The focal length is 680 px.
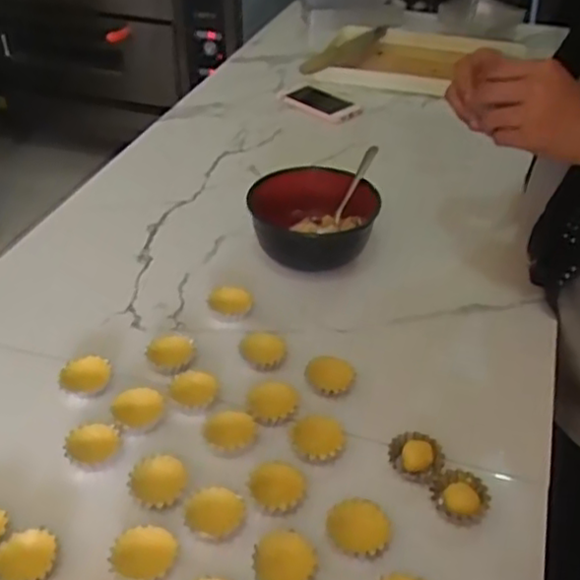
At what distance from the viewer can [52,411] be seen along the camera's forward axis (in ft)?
1.97

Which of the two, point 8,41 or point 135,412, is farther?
point 8,41

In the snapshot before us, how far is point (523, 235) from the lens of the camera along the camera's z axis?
2.424ft

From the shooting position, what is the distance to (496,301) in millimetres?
704

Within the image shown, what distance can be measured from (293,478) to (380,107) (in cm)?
73.0

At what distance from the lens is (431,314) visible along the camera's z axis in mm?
696

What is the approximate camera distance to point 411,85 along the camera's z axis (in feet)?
3.60

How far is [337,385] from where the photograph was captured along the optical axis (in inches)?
23.59

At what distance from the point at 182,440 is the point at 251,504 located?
3.80 inches

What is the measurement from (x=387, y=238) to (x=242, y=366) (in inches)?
8.94

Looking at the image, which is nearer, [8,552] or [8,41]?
[8,552]

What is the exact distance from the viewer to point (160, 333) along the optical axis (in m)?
0.68

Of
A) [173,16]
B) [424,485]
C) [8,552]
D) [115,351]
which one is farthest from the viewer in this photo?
[173,16]

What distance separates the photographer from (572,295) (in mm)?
650

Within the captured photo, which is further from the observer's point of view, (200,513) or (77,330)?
(77,330)

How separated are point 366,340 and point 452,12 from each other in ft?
2.86

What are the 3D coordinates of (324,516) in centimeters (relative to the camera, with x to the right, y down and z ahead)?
(2.5, 16.7, 50.4)

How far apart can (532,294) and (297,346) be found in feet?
0.81

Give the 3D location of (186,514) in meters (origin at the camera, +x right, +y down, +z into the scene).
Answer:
(-0.076, 0.164, 0.499)

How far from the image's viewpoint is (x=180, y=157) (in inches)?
36.79

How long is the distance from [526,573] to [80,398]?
386mm

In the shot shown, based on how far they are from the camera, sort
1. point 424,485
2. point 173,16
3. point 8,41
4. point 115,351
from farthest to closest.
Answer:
point 8,41
point 173,16
point 115,351
point 424,485

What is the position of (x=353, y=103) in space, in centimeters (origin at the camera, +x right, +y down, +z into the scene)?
(9.8, -28.9, 107.0)
